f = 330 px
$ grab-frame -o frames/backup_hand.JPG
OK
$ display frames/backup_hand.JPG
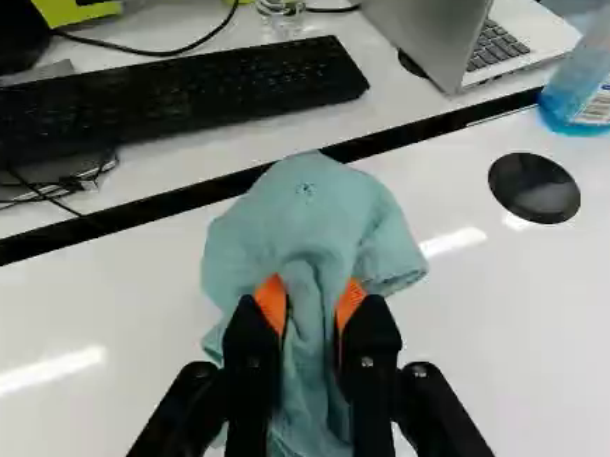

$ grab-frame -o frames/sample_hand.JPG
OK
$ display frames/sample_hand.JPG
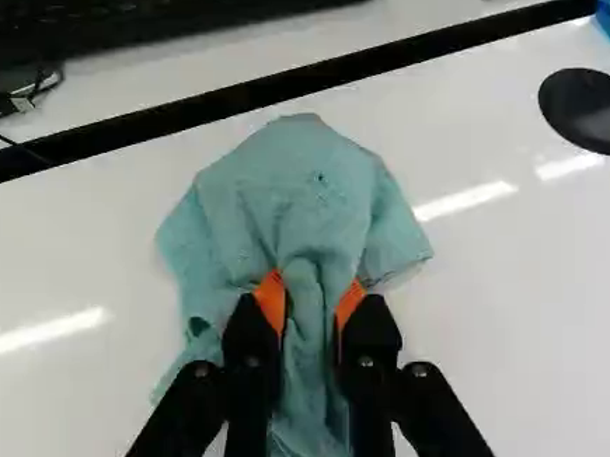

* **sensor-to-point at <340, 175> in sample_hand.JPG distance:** 16 cm
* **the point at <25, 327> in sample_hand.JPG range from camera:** 20 cm
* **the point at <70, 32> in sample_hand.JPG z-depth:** 26 cm
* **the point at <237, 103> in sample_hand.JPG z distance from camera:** 28 cm
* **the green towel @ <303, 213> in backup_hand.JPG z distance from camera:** 14 cm
